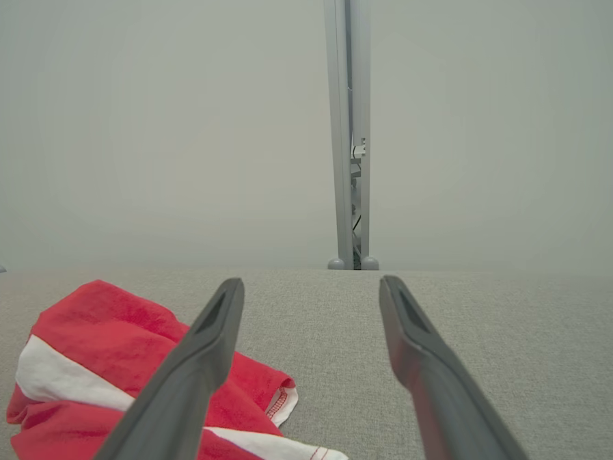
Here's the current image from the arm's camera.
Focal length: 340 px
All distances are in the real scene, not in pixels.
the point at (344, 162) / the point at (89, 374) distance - 588mm
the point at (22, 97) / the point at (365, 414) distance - 941mm
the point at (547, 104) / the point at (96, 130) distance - 896mm
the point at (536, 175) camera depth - 642mm
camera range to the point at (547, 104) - 599mm
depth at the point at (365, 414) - 236mm
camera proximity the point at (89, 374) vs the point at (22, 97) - the point at (89, 374)
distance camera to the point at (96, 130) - 748mm
